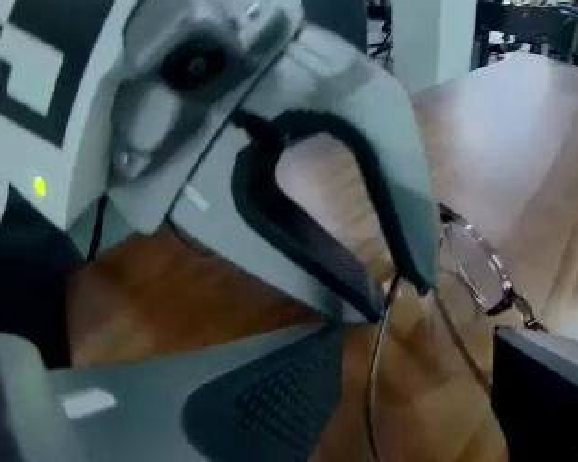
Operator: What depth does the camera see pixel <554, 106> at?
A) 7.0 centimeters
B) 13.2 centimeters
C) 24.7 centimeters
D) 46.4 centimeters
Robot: C
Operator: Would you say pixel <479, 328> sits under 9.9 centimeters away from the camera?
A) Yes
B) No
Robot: B
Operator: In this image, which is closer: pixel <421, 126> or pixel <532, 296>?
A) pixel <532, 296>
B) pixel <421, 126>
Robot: A
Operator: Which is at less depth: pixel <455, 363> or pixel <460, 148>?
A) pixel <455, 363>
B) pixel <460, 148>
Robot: A
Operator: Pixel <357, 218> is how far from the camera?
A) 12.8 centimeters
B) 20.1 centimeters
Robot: B
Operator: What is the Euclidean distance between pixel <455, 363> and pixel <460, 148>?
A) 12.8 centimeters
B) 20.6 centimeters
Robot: B
